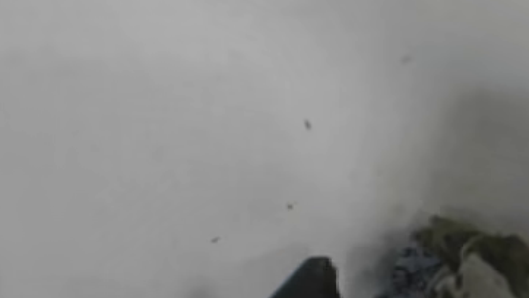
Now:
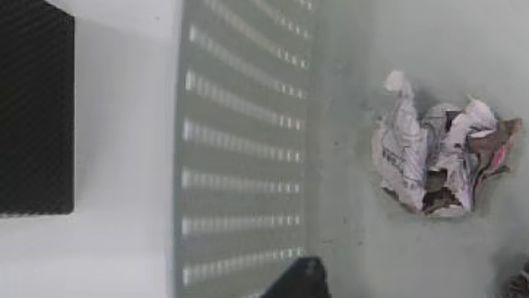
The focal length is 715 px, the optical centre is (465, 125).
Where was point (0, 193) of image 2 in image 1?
out of view
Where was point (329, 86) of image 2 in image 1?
out of view
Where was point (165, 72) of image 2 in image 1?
out of view
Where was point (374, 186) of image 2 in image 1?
out of view
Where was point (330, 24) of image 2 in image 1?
out of view
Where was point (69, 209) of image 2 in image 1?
out of view
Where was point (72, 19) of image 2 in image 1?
out of view
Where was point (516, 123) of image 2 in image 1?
out of view
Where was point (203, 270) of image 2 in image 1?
out of view
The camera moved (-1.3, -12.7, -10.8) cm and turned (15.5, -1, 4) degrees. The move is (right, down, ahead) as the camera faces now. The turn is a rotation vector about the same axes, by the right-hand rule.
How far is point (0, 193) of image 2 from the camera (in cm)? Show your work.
In image 1: out of view, so can't triangulate
Depth by eye ≈ 20.9 cm
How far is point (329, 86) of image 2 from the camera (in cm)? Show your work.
In image 1: out of view, so can't triangulate
Depth by eye ≈ 25.3 cm
